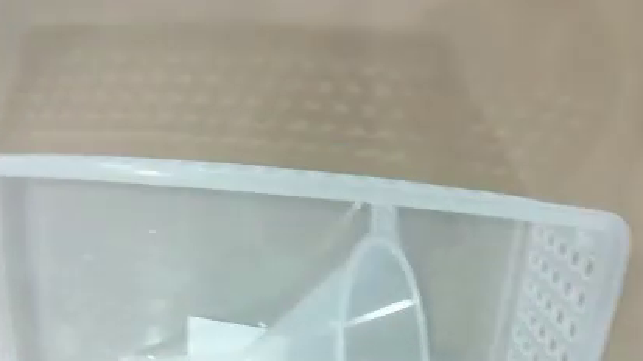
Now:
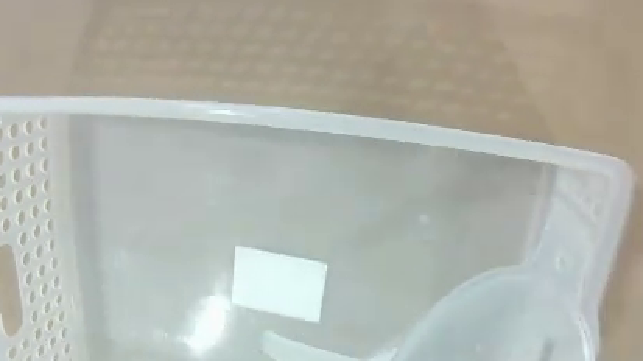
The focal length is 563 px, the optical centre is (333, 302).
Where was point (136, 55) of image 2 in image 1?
[73, 107]
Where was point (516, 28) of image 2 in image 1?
[489, 73]
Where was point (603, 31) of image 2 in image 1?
[580, 74]
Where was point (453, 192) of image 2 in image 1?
[424, 251]
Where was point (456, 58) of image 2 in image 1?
[426, 106]
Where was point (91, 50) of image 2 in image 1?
[24, 102]
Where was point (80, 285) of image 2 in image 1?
out of view
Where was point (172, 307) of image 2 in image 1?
out of view
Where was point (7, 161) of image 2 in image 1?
out of view
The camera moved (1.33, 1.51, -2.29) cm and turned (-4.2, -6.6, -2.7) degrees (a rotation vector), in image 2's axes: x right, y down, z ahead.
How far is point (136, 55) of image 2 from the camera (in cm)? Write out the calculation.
In image 1: (73, 107)
Lens distortion: too large to triangulate
Depth by eye ~ 26.7 cm
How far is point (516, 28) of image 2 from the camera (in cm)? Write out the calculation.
In image 1: (489, 73)
Lens distortion: too large to triangulate
Depth by eye ~ 23.1 cm
